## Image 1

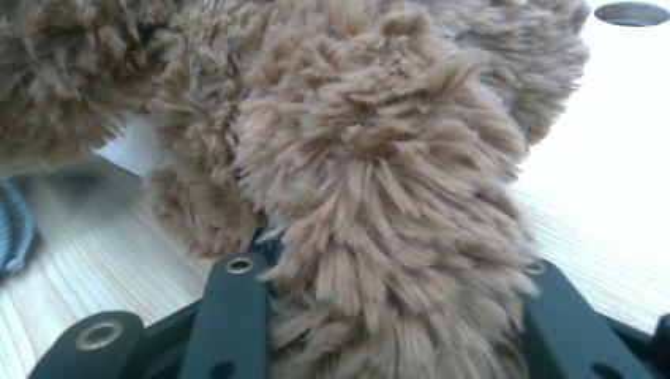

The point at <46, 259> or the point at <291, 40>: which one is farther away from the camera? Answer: point at <46, 259>
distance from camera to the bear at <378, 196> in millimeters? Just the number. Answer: 67
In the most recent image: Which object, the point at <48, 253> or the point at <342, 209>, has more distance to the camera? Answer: point at <48, 253>
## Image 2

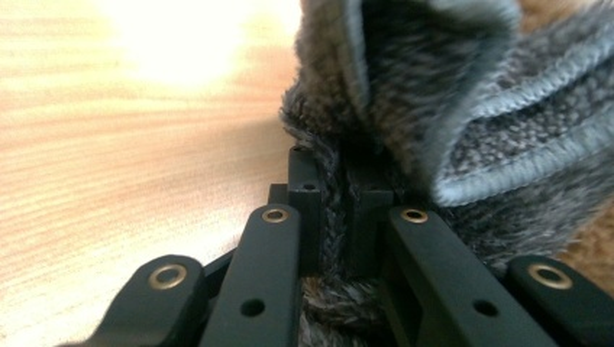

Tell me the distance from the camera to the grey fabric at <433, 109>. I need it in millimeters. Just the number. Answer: 77
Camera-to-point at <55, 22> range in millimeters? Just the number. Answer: 177
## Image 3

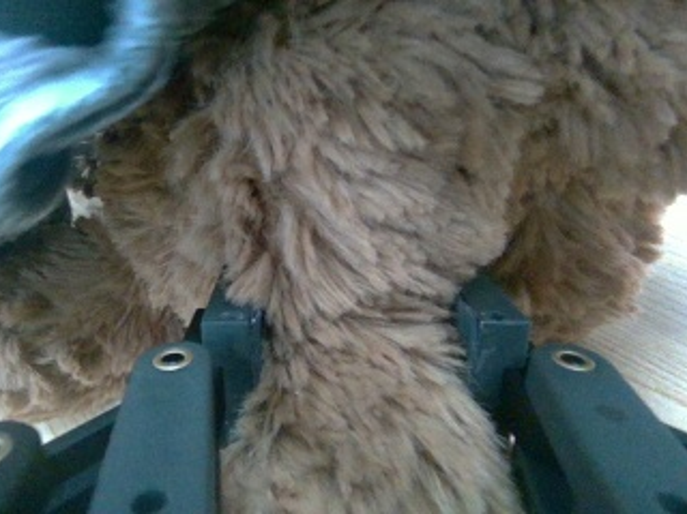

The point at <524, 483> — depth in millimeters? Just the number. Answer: 67
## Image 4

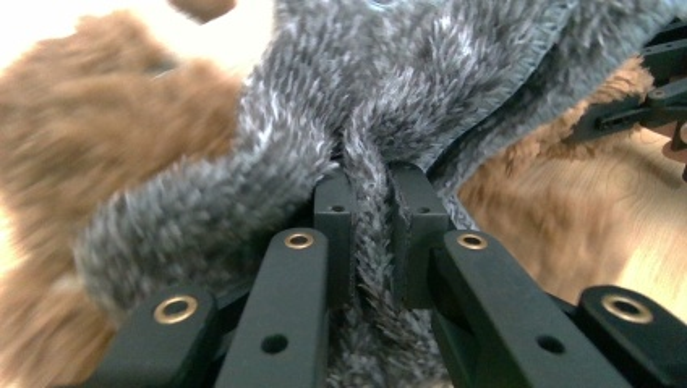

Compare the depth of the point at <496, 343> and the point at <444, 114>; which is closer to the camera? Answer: point at <496, 343>
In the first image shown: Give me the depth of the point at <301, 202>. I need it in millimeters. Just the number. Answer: 70
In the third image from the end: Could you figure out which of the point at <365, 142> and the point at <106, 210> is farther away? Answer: point at <106, 210>
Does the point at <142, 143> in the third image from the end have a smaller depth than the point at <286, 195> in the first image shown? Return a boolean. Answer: False
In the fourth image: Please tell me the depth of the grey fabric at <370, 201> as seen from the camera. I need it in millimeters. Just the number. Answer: 96
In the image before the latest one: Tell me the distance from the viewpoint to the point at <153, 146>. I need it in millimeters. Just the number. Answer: 81
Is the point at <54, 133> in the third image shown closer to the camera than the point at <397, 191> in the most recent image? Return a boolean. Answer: True
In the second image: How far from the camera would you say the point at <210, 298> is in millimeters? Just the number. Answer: 68
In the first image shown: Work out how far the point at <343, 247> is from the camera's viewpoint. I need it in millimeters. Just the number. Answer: 66
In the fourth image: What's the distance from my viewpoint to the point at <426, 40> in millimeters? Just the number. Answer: 99
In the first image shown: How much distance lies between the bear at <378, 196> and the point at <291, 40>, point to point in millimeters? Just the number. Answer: 39
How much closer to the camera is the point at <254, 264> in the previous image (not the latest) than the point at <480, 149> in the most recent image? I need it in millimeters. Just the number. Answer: 41
